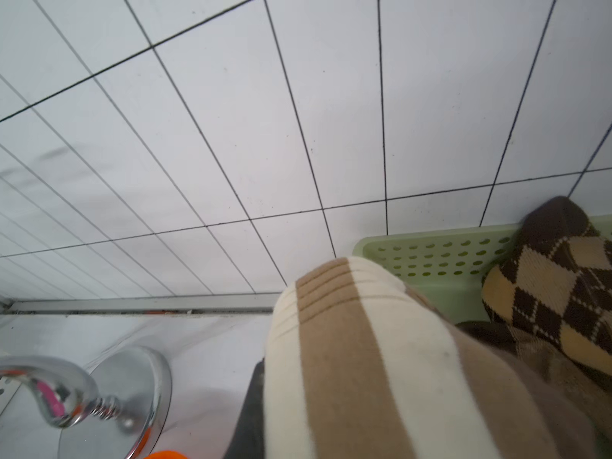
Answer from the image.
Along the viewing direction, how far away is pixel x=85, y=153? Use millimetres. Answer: Maybe 223 millimetres.
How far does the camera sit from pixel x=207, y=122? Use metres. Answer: It's about 0.196 metres away.
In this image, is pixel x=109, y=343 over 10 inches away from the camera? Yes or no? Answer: yes
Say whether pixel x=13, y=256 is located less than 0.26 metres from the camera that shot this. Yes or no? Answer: no
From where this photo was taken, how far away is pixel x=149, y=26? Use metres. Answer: Estimated at 0.150 metres.
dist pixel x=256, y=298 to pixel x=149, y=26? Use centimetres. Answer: ~32.4 centimetres
